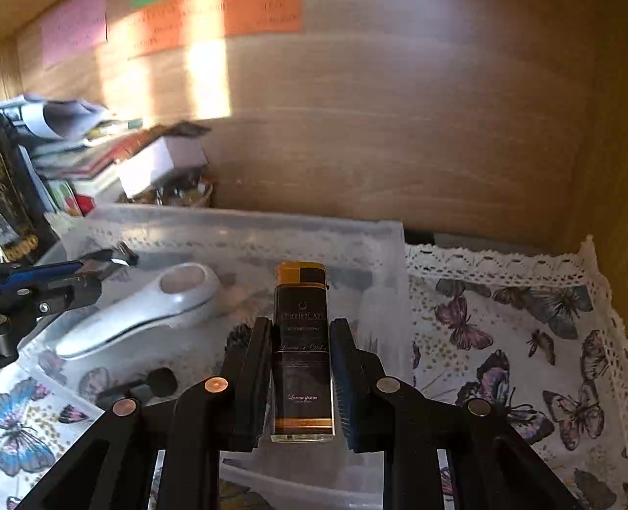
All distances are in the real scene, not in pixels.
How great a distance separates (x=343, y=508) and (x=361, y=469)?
1.01 inches

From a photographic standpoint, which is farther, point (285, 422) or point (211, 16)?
point (211, 16)

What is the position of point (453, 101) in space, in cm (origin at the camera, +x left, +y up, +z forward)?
(-13.3, 14.5, 23.6)

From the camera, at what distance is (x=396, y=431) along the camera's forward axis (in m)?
0.061

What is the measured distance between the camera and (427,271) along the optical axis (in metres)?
0.254

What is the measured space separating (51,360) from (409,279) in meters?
0.315

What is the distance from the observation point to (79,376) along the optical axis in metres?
0.160

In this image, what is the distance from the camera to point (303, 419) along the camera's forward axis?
0.096m

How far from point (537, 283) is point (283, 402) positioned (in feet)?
0.854

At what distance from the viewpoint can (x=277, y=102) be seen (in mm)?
268

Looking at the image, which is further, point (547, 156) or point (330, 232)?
point (547, 156)

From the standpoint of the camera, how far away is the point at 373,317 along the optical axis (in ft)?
0.717

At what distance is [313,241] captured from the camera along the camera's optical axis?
28.0 centimetres

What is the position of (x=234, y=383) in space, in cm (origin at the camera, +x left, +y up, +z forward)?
(2.3, -3.8, 8.0)

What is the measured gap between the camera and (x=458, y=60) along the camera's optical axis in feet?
0.686

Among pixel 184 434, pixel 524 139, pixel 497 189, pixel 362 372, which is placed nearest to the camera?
pixel 184 434

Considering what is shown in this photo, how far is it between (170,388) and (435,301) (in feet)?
0.676
